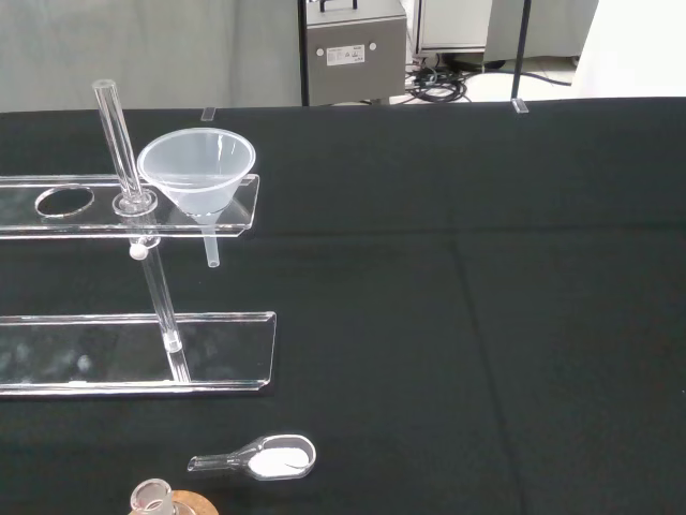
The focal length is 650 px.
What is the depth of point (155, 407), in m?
0.602
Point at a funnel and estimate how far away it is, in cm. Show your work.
Position in the image: (196, 166)
Endpoints: (179, 208), (254, 151)
Apparent size = √((254 - 179)² + (208 - 151)²) = 94 px
Real size ≈ 7.3 cm
Depth = focal length · real size / apparent size = 650 · 7.3 / 94 = 50.5 cm
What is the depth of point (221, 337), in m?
0.665
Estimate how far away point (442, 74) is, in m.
2.528
